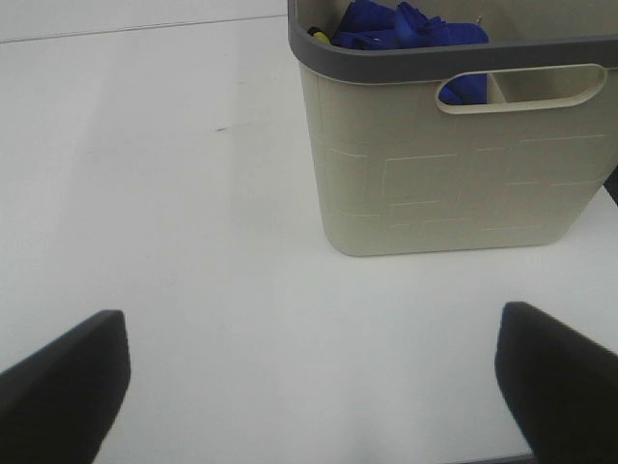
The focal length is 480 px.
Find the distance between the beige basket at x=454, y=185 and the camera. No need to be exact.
35 cm
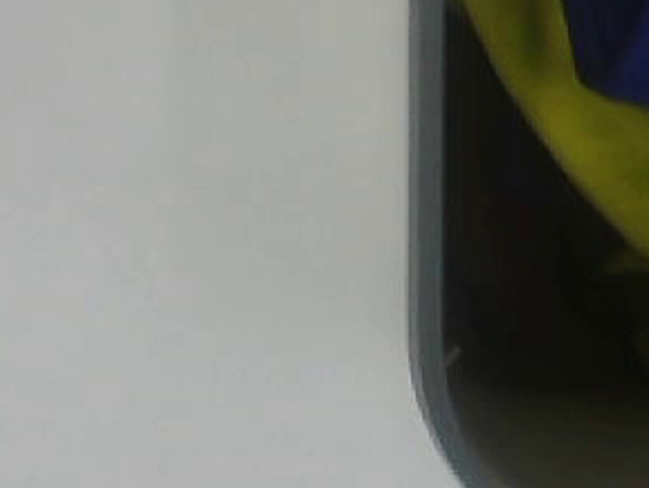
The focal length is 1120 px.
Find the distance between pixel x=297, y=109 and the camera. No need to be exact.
43 cm
